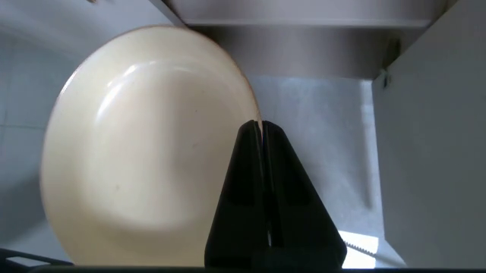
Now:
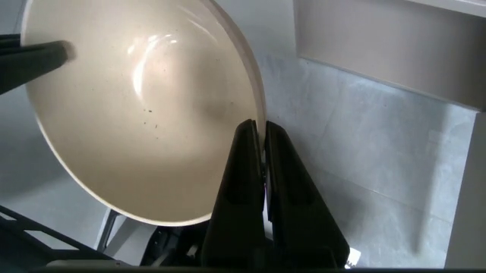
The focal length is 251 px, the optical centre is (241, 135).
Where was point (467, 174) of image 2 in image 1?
[378, 131]
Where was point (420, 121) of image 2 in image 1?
[344, 100]
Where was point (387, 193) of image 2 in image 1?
[335, 165]
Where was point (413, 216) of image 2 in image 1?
[359, 178]
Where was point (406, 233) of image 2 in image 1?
[358, 193]
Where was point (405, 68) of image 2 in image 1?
[307, 62]
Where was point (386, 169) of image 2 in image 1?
[328, 145]
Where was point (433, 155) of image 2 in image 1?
[361, 124]
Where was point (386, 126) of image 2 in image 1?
[319, 110]
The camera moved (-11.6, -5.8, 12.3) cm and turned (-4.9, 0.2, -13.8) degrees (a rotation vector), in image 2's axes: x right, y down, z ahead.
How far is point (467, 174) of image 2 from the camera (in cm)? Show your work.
Same point in image 1: (378, 131)
Lens distortion: small
Corrected for the turn = (378, 131) rotated by (4.9, -0.2, 13.8) degrees = (376, 142)
Parallax in x = 376 - 467 = -91 px
Pixels from centre = 376 - 241 = 135 px
Depth = (focal length · move right - pixels from centre · move ahead) / parallax = (251 · (-11.6) - 135 · 12.3) / (-91) = (-2911.6 - 1660.5) / (-91) = -4572.1 / (-91) = 50.2 cm
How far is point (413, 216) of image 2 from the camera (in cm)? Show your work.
Same point in image 1: (359, 178)
Lens distortion: small
Corrected for the turn = (359, 178) rotated by (4.9, -0.2, 13.8) degrees = (345, 183)
Parallax in x = 345 - 413 = -68 px
Pixels from centre = 345 - 241 = 104 px
Depth = (focal length · move right - pixels from centre · move ahead) / parallax = (251 · (-11.6) - 104 · 12.3) / (-68) = (-2911.6 - 1279.2) / (-68) = -4190.8 / (-68) = 61.6 cm
